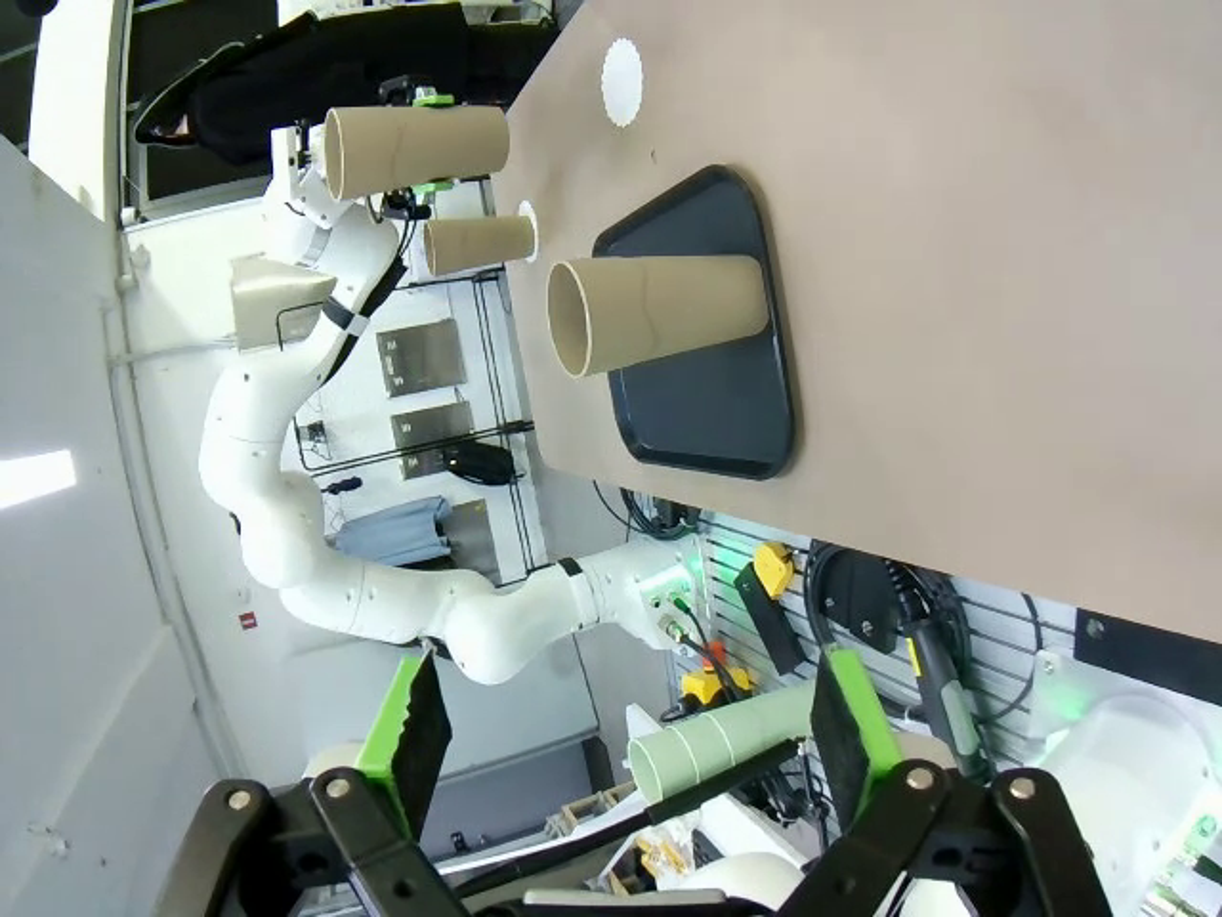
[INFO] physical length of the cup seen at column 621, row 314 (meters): 0.166
